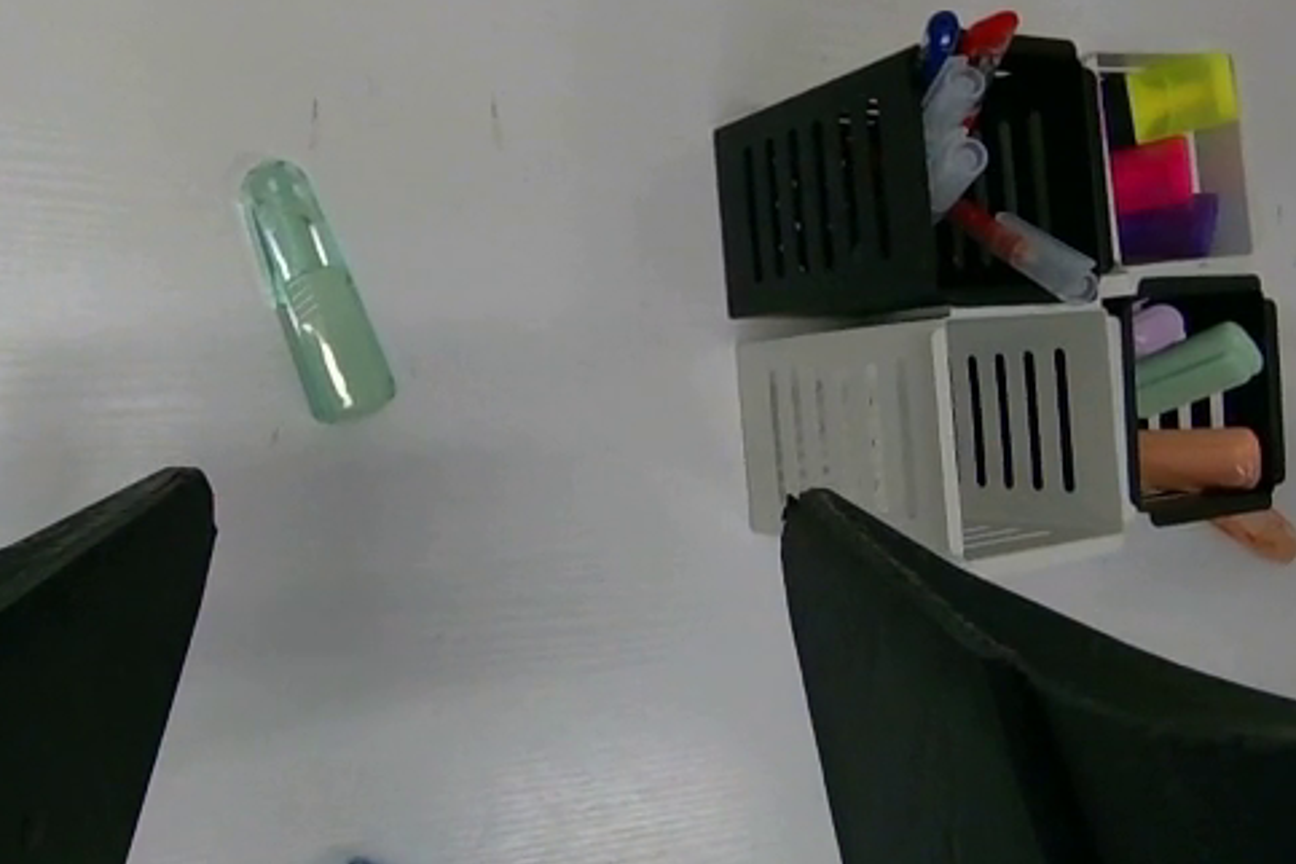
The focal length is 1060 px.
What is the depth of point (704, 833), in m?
0.398
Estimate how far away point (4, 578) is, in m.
0.102
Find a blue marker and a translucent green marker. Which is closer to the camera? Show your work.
Blue marker: pixel (943, 33), depth: about 30.2 cm
Translucent green marker: pixel (334, 347), depth: about 33.2 cm
Compare the depths: 30.2 < 33.2
Answer: blue marker
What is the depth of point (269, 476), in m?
0.335
